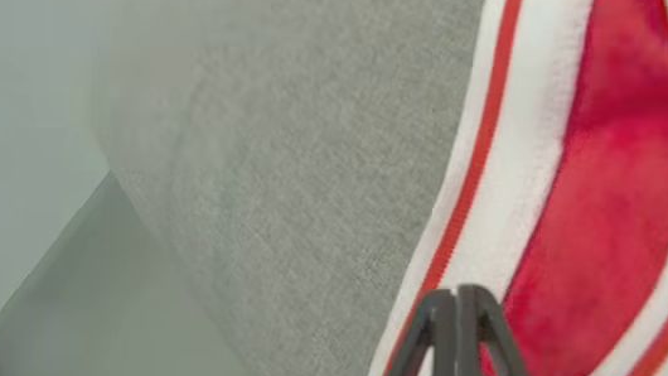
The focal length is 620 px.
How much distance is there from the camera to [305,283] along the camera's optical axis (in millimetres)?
206

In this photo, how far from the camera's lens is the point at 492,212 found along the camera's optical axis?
134mm

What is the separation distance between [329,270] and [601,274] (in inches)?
4.00

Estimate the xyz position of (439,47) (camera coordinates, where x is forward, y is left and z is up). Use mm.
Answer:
(200, -34, 45)

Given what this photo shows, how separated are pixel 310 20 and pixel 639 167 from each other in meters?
0.170

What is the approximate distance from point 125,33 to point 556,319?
32.6 centimetres

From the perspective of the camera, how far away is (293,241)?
21.8cm

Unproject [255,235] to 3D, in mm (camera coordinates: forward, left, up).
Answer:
(233, 28, -18)

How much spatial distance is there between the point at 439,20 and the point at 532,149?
0.290 ft

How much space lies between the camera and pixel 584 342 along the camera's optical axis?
0.367 ft

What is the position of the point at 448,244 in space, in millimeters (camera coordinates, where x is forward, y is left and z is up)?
(138, -26, -13)

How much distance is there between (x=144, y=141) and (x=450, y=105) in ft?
0.589

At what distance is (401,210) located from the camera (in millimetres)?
187

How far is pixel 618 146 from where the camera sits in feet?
0.391

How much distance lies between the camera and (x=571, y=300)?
0.117 metres

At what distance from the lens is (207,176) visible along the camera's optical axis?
0.880ft

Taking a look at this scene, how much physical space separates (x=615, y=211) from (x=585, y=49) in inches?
1.28

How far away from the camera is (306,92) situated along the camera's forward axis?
9.53 inches
